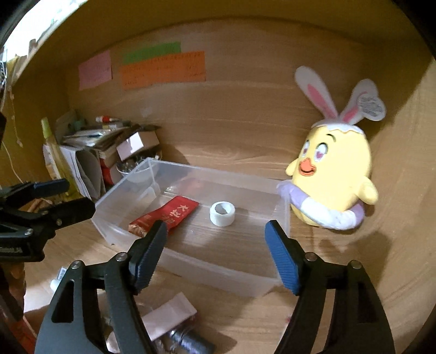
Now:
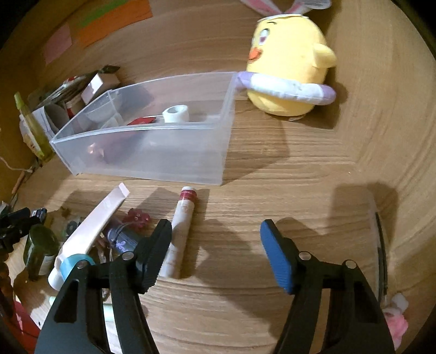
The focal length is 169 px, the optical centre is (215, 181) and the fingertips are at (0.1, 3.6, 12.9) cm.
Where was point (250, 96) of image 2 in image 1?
[293, 208]
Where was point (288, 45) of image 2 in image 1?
[342, 172]
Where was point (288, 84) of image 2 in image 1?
[331, 216]
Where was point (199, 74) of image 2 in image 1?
[249, 175]
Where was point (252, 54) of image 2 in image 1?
[305, 165]
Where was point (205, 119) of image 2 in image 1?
[248, 219]
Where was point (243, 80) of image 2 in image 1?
[294, 200]
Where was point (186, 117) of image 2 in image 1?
[233, 218]
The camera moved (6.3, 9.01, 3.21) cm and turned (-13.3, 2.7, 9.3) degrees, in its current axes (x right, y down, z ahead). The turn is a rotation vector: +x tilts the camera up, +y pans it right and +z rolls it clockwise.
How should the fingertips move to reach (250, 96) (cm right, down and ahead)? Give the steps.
In image 1: (293, 208)
Lens distortion: too large to triangulate
Depth by eye ≈ 22.6 cm
Right of the camera ≈ 5.4 cm
Down from the camera ≈ -12.7 cm
From the fingertips = (right, down, depth) − fingertips = (5.4, -12.7, 22.6) − (0.1, 3.6, 12.9) = (5.3, -16.3, 9.7) cm
Would the fingertips close on that exact spot? no
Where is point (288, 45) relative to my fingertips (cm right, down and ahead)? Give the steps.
In image 1: (342, 172)
Lens distortion: too large to triangulate
Depth by eye ≈ 14.3 cm
Right of the camera ≈ 9.2 cm
Down from the camera ≈ -16.9 cm
From the fingertips = (right, down, depth) − fingertips = (9.2, -16.9, 14.3) − (0.1, 3.6, 12.9) = (9.1, -20.5, 1.4) cm
Would the fingertips close on that exact spot? no
